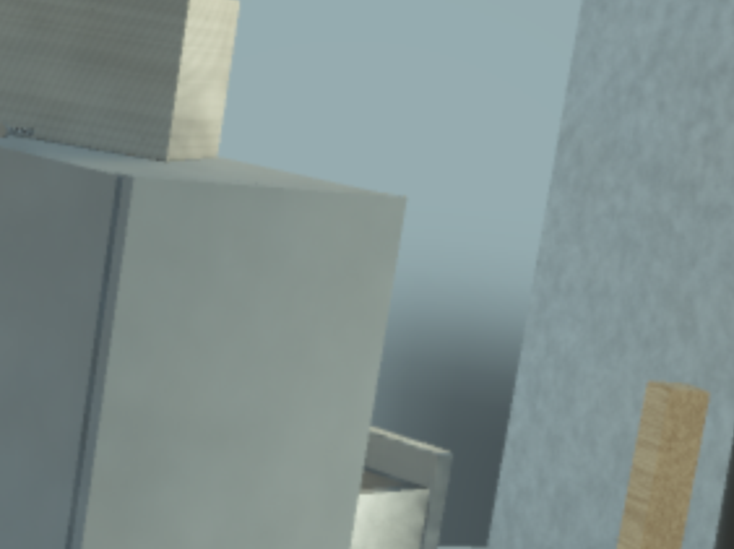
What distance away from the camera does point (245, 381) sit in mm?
889

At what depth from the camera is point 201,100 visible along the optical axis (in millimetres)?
970

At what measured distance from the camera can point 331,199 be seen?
2.981 feet

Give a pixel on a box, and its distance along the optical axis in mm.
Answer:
(71,58), 936 mm

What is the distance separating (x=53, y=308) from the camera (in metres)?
0.843

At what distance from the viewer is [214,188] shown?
85.2 centimetres

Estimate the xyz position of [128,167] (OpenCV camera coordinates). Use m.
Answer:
(-0.102, -0.046, 0.865)

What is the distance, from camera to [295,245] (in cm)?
89.7

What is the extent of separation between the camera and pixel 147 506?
0.858 meters

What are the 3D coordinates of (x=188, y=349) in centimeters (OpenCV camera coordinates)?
(-7.6, 3.2, 85.9)

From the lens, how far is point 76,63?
93.6 centimetres
